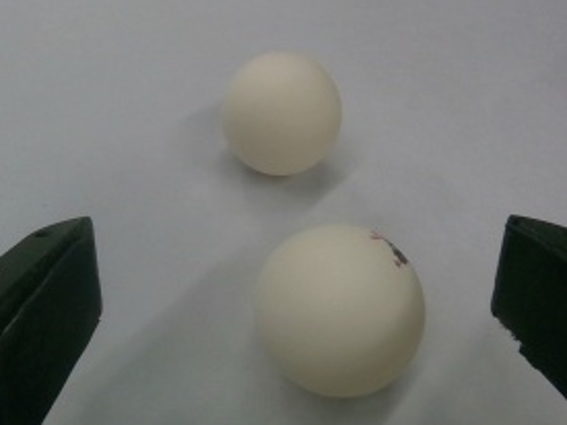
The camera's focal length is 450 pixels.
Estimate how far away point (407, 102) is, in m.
0.188
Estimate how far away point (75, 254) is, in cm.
8.1
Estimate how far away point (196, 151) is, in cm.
16.0
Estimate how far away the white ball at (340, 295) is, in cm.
9.7
